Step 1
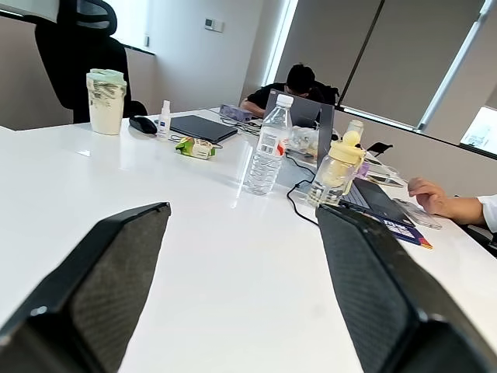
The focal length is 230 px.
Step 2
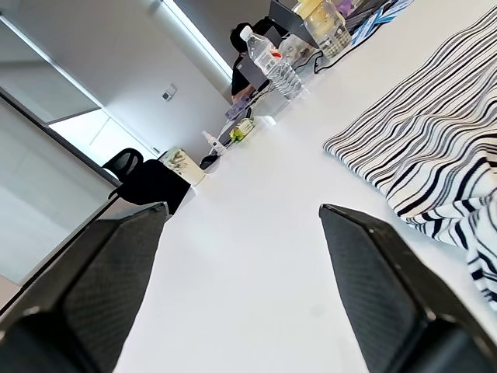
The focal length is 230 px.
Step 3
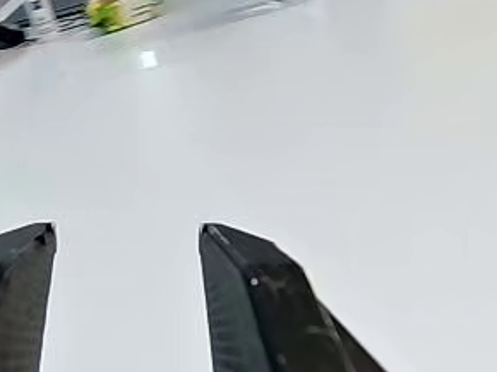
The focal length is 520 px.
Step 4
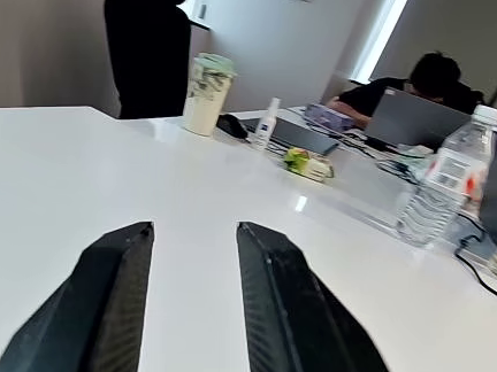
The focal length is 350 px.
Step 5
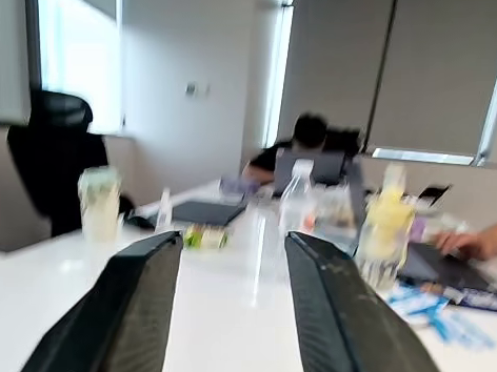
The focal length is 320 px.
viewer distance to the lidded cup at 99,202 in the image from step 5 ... 0.779 metres.
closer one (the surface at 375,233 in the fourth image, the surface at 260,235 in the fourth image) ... The surface at 260,235 in the fourth image.
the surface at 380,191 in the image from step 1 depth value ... 0.933 metres.
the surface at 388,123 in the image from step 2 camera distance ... 0.258 metres.
